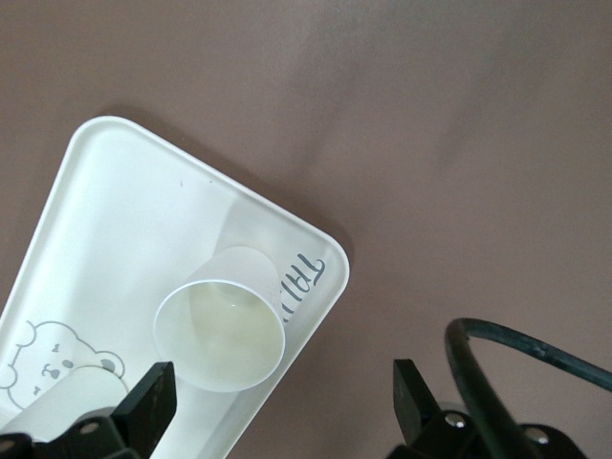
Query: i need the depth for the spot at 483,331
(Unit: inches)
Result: ~6.9in
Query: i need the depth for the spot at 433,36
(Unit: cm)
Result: ~24.2cm
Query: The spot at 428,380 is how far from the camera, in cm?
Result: ~32.3cm
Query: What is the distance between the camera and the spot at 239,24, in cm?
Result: ~24.0cm
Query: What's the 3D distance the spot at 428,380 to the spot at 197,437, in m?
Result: ~0.220m
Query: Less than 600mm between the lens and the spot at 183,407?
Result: yes
